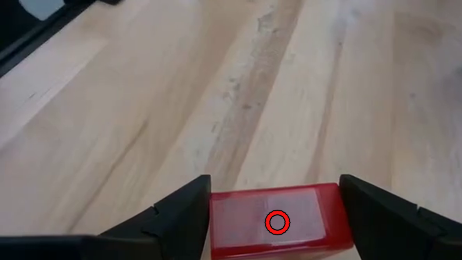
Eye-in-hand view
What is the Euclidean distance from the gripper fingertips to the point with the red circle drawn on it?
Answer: 20 millimeters
